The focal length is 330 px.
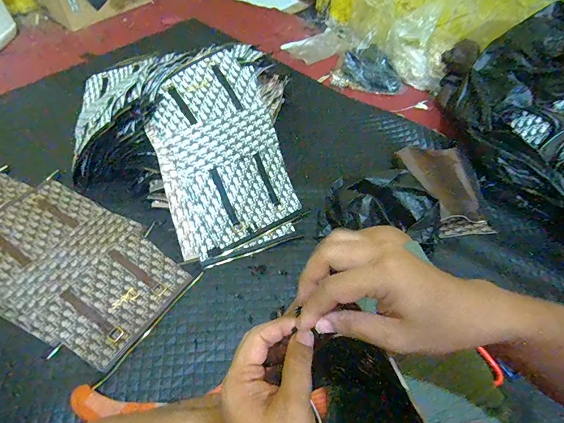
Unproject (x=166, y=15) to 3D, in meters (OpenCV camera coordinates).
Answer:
(-0.518, -0.878, 1.485)

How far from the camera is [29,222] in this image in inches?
27.29

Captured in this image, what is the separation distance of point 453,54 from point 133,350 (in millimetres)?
1279

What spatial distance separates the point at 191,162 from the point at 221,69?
246 millimetres

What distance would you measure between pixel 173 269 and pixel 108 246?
0.14 m

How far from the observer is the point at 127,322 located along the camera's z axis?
59.9 centimetres

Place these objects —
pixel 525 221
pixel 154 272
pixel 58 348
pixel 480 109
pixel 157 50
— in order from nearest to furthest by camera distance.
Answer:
pixel 58 348
pixel 154 272
pixel 525 221
pixel 480 109
pixel 157 50

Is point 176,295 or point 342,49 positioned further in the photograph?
point 342,49

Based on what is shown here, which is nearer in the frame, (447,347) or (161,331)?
(447,347)

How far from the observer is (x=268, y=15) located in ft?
4.98

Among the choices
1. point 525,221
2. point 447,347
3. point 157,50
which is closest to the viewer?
point 447,347

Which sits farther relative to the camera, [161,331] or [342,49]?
[342,49]

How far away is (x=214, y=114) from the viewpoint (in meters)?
0.70

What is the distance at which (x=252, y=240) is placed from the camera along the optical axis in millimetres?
718

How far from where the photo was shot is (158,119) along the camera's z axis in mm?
693

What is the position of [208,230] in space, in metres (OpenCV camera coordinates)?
(-0.151, 0.040, 0.683)

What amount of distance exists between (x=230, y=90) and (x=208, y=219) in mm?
291

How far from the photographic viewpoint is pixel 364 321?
9.71 inches

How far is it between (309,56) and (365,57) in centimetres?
20.4

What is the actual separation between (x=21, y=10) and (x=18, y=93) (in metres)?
0.48

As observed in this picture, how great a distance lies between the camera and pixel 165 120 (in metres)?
0.69

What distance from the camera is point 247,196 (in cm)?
72.8

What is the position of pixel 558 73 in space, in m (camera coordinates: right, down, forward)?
(0.662, -0.331, 0.796)
